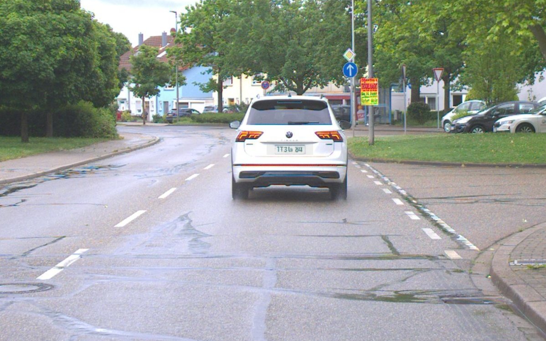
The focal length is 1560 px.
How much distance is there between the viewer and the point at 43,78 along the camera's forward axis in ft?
165

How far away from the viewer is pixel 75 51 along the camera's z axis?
50247 mm

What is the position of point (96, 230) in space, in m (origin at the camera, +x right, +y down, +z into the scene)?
(-2.13, 0.72, 18.85)

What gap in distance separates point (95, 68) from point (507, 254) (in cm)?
3818

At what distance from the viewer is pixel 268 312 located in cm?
1150

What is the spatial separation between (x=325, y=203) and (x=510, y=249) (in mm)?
7856

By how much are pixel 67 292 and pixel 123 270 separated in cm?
167

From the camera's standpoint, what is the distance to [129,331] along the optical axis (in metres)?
10.6

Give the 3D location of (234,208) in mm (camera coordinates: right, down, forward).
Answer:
(-558, 534, 22310)

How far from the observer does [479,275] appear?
13739 millimetres

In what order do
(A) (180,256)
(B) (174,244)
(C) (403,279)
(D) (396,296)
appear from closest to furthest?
(D) (396,296) < (C) (403,279) < (A) (180,256) < (B) (174,244)

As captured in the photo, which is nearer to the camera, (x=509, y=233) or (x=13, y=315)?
(x=13, y=315)

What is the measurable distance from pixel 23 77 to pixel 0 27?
6.28 ft

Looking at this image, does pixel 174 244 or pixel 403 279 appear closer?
pixel 403 279

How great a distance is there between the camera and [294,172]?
76.5ft

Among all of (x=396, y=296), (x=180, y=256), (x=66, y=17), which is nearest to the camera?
(x=396, y=296)

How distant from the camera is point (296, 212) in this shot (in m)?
21.3

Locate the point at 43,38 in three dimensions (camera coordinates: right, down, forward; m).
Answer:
(-7.32, -4.20, 49.58)

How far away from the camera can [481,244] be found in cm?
1674

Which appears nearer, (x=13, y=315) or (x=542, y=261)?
(x=13, y=315)

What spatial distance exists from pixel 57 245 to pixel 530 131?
34.0 m

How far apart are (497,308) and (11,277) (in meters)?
4.54

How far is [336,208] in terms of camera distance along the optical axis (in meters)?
22.5
